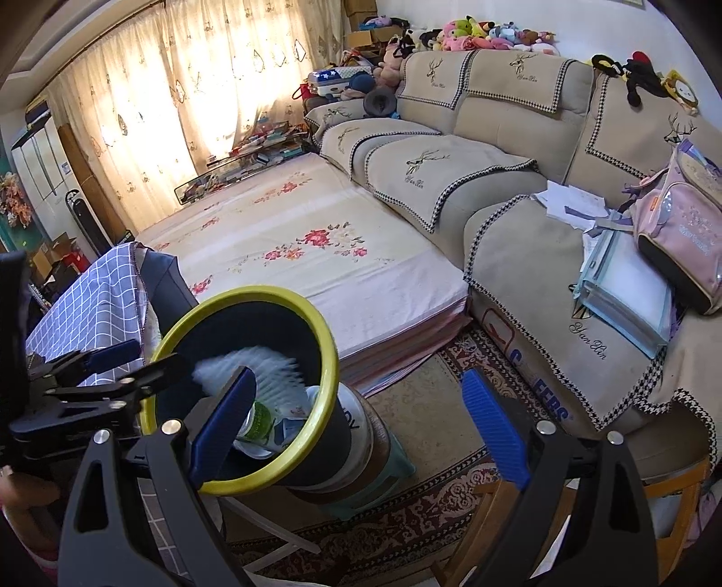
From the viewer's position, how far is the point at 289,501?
2.166 ft

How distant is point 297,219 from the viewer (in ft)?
4.484

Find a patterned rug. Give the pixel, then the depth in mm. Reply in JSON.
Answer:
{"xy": [429, 497], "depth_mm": 618}

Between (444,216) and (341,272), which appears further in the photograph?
(341,272)

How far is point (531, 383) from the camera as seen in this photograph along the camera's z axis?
711 millimetres

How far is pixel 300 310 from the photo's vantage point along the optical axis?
10.95 inches

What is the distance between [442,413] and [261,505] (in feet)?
2.154

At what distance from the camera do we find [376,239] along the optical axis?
3.670ft

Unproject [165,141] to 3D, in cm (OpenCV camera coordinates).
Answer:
(-178.7, -142.9, 181.3)

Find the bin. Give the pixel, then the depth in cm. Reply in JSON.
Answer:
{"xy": [332, 361], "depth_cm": 22.9}

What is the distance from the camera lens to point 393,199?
1.093m

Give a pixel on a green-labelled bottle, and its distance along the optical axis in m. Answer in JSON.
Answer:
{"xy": [260, 422], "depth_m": 0.266}

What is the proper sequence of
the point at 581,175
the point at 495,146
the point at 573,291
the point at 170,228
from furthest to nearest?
the point at 170,228 → the point at 495,146 → the point at 581,175 → the point at 573,291

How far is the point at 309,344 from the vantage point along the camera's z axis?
30.3cm

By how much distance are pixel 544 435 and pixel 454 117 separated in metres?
1.654

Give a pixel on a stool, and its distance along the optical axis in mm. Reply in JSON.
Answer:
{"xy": [384, 470], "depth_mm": 461}

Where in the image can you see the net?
(257, 366)

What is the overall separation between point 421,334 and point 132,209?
9.367 ft

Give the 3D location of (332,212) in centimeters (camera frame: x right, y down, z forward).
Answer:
(-13.0, -41.4, 134.5)

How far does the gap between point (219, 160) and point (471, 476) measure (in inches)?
112.29

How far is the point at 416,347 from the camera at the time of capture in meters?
0.891

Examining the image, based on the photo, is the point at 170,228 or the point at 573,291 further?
the point at 170,228
